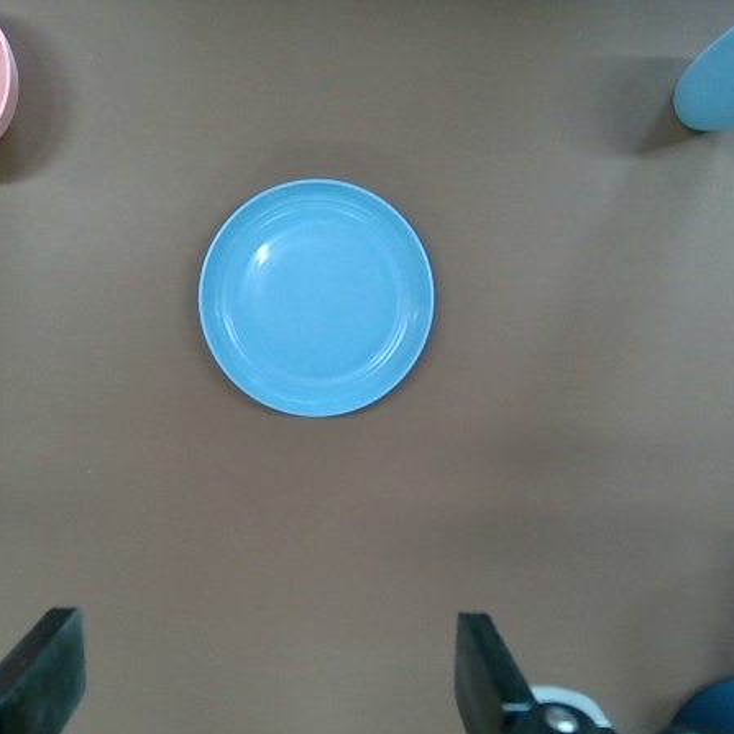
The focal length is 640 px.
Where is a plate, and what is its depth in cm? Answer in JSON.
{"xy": [316, 299], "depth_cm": 55.5}
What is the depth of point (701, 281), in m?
0.555
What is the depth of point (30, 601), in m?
0.610
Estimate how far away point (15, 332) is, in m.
0.568
